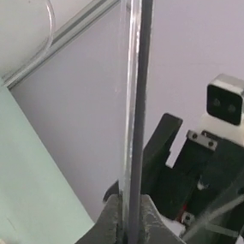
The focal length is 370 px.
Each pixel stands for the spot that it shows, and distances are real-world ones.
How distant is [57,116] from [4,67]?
156 mm

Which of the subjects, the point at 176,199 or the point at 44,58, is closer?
the point at 176,199

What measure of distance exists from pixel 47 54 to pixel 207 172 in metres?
0.608

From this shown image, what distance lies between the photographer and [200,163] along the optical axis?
0.374 meters

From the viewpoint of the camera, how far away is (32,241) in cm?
60.7

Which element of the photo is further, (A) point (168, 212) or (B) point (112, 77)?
(B) point (112, 77)

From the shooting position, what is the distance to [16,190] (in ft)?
2.173

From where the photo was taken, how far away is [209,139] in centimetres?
37.2

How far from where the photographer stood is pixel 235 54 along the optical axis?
30.10 inches

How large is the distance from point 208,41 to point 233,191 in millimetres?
525

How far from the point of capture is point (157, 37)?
810 millimetres

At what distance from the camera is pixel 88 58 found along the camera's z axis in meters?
0.856

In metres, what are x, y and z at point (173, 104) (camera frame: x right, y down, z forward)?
(0.113, -0.036, 0.806)

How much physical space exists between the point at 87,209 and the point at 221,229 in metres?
0.581

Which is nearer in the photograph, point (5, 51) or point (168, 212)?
point (168, 212)

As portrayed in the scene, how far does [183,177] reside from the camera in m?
0.371

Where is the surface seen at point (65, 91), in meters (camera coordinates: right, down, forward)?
(-0.131, -0.070, 0.877)
